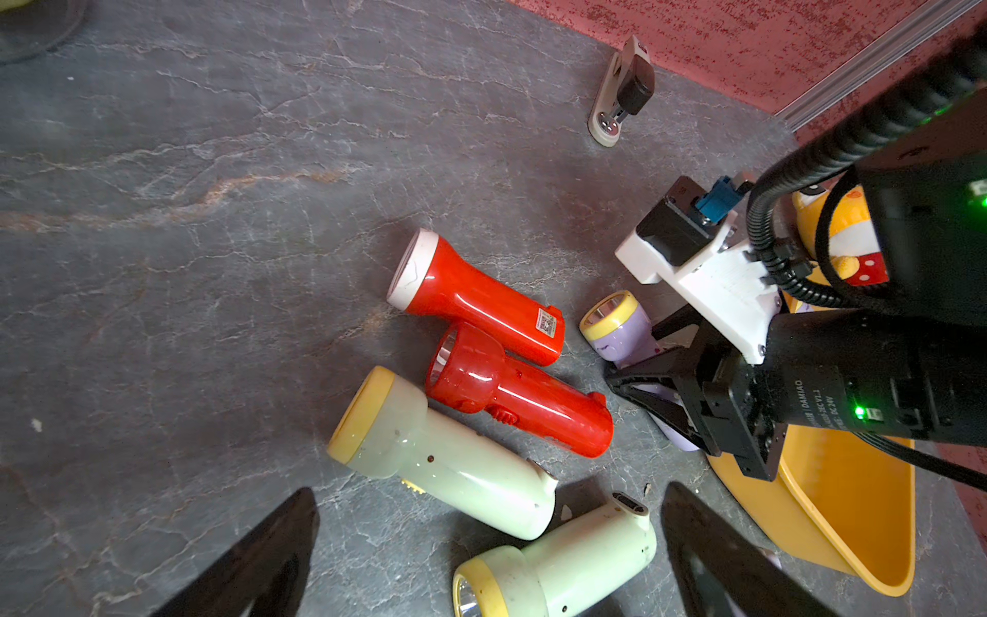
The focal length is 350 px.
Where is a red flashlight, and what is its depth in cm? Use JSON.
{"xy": [478, 380], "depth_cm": 18.7}
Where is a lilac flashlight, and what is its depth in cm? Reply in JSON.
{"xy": [615, 326], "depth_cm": 24.3}
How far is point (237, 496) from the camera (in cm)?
16.3
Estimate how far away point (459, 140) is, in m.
0.29
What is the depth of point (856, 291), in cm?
15.2
